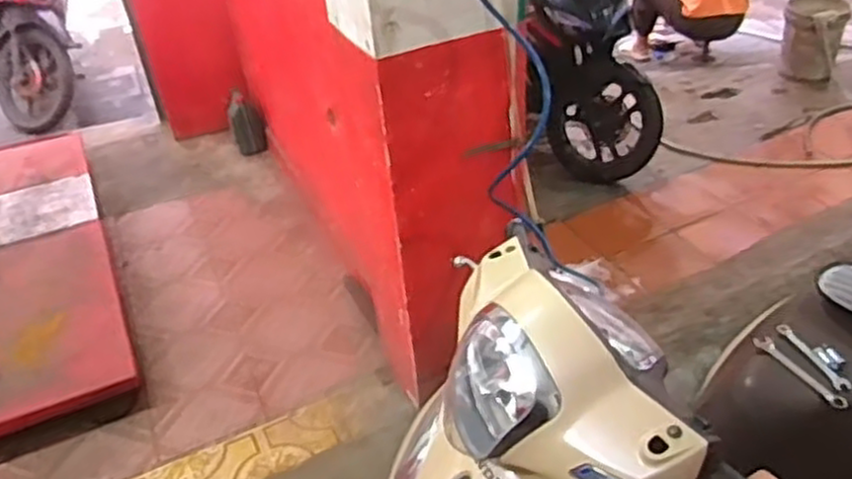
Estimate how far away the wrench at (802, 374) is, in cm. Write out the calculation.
Opposite edges: (758, 338), (847, 408)
Physical span across the line of sight ≈ 17.7 cm
Span in the image = √((847 - 758)² + (408 - 338)²) = 113 px
Focal length ≈ 750 px
Depth = focal length × physical span / span in the image = 750 × 17.7 / 113 = 117.5 cm
